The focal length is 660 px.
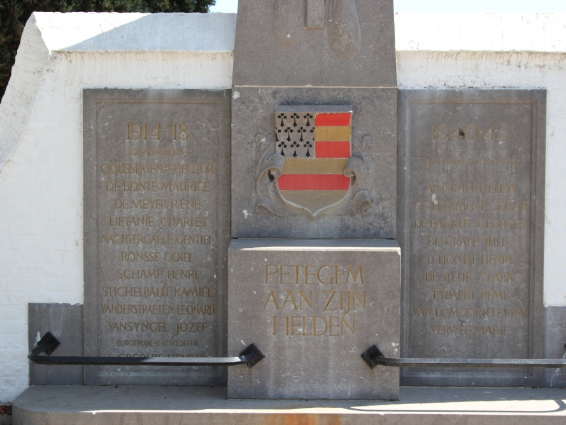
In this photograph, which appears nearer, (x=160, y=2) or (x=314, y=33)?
(x=314, y=33)

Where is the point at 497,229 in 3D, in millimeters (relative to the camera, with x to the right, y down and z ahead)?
(1434, 111, 4387)

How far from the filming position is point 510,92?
435cm

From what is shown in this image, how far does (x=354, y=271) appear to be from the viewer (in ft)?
13.1

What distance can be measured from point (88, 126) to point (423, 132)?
2230mm

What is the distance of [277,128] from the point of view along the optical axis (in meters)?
4.19

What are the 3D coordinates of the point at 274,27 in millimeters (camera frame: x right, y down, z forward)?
(-58, -1197, 4251)

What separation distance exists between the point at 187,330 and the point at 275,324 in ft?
2.45

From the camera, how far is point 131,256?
174 inches

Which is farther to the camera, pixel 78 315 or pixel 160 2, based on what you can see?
pixel 160 2

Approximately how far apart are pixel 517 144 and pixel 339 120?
1227mm

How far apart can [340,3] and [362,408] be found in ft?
8.29

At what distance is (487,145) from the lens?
4.38m

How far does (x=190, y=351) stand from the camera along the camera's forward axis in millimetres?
4447

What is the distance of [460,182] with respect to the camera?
4.38 m

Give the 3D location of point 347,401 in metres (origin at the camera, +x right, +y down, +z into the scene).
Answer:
(0.40, 1.15, 4.02)

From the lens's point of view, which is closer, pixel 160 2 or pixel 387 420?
pixel 387 420

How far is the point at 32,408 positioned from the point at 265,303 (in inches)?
59.9

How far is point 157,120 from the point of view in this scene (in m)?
4.40

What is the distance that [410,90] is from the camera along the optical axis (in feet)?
14.3

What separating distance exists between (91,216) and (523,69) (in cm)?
303
